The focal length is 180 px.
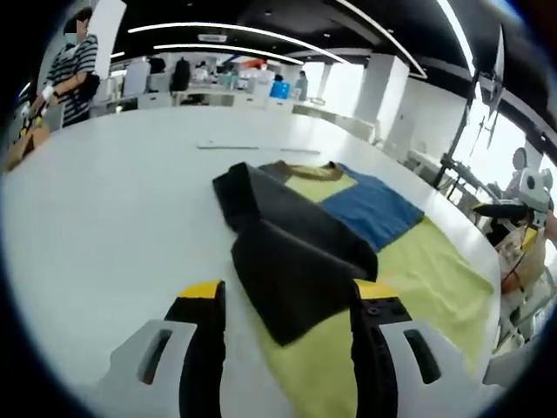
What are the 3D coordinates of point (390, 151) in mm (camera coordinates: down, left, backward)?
(-1009, -1918, -2910)

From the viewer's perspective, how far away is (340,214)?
0.744 ft

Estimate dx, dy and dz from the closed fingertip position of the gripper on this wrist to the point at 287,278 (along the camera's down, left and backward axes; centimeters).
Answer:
(-0.1, -0.4, 0.4)

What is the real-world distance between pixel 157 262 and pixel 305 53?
675.3cm

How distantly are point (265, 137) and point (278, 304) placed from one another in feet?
1.377

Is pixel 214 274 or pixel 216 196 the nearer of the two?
pixel 214 274

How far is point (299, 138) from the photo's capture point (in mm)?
509

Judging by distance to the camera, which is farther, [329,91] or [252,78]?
[329,91]

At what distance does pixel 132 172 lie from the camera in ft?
0.680

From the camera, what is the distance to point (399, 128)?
3647 millimetres

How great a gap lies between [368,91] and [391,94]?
0.539 meters

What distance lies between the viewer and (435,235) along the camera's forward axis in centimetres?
25.2

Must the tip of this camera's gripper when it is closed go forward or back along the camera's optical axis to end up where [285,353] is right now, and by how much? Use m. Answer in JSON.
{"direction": "back", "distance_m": 0.031}

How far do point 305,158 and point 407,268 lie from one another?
289 mm

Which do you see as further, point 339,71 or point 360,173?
point 339,71

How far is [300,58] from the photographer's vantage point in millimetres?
4990

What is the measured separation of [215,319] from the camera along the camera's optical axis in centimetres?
6.8

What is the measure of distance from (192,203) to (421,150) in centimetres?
285.2

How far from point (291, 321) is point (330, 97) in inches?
232.46

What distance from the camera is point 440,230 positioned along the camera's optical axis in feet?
0.856

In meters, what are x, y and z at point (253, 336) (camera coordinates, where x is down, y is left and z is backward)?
(0.088, 0.022, -0.100)

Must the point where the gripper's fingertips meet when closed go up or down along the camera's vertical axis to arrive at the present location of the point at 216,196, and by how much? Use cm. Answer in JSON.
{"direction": "up", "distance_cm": 6.2}

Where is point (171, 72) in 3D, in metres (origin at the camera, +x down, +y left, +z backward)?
(-1.465, 1.268, -1.329)

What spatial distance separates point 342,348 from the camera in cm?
10.0

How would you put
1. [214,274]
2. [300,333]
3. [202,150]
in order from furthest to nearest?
[202,150]
[214,274]
[300,333]

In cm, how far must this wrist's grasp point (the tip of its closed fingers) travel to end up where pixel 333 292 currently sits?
4.1

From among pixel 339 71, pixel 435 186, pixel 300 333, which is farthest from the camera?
pixel 339 71
